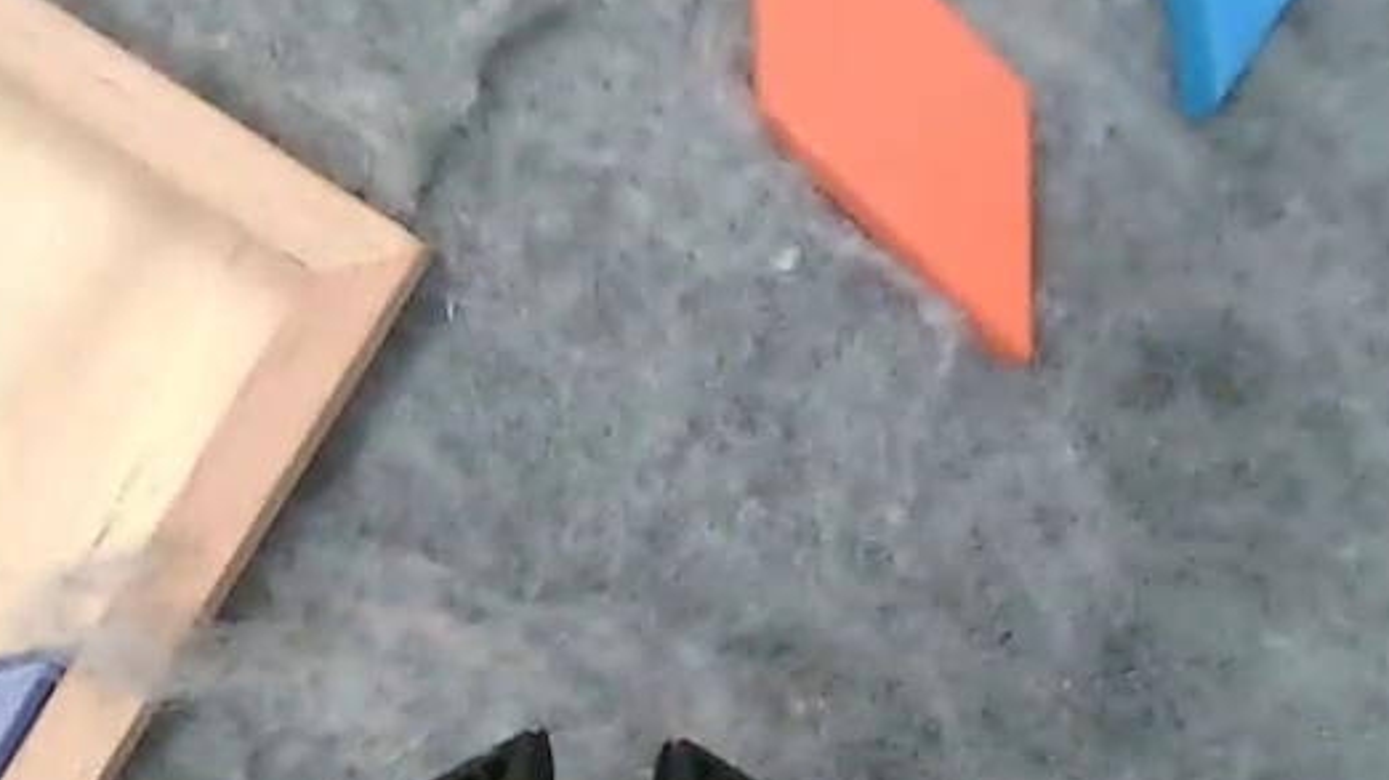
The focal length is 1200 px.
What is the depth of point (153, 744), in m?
0.155
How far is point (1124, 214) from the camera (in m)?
0.166
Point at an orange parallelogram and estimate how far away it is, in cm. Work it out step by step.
Position in the image: (892, 129)
Endpoints: (839, 201), (993, 54)
Apparent size = √((993 − 839)² + (201 − 54)²) = 213 px
Actual size ≈ 2.7 cm
Distance from the camera = focal length × actual size / apparent size = 1200 × 2.7 / 213 = 15.2 cm
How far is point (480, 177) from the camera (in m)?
0.156
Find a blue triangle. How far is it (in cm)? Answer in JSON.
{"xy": [1228, 9], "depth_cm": 16.0}
